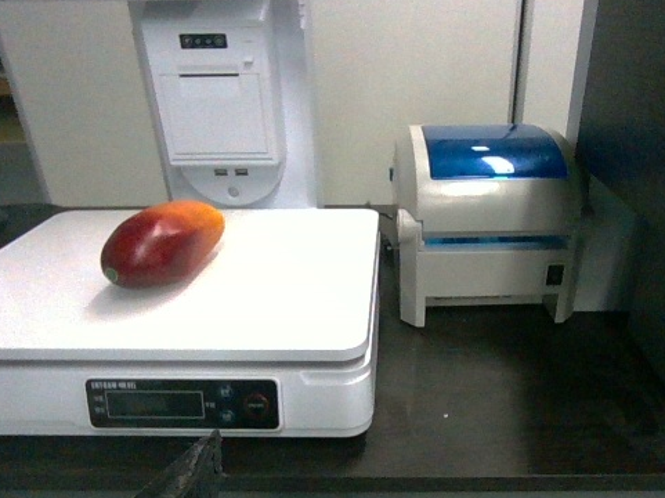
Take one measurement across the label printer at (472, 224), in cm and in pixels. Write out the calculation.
Actual size ~ 17.4 cm
Edge pixels: (391, 226), (581, 223)
Size in pixels = sqrt((581 - 391)**2 + (226 - 223)**2) = 190 px
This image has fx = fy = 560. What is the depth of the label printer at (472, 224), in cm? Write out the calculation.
Depth = focal length * actual size / size in pixels = 560 * 17.4 / 190 = 51.3 cm
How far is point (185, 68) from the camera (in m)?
0.57
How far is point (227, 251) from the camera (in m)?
0.51
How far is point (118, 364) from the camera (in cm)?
37.2
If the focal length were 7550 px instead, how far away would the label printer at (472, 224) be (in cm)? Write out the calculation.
Depth = focal length * actual size / size in pixels = 7550 * 17.4 / 190 = 691.4 cm
